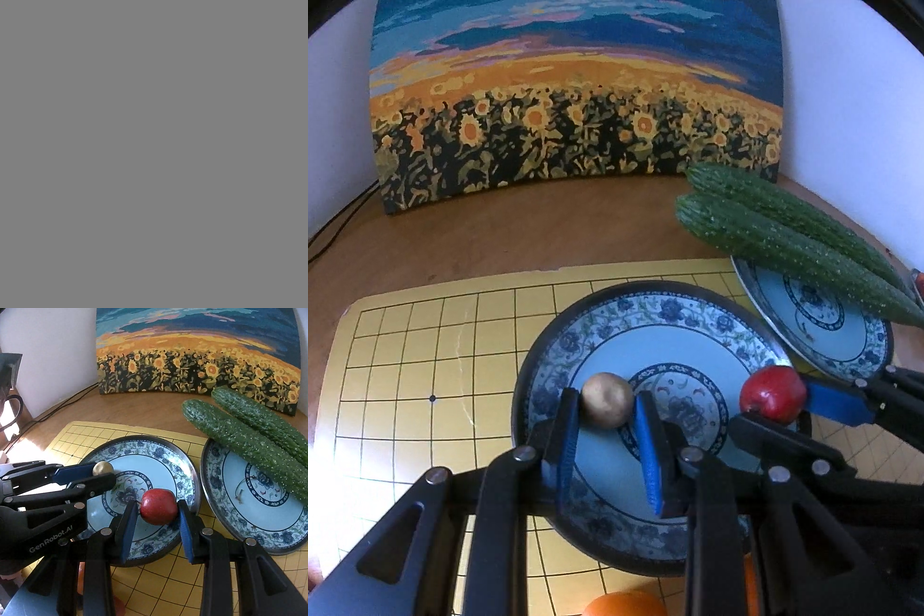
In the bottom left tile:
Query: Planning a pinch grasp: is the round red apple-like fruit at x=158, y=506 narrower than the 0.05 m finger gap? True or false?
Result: True.
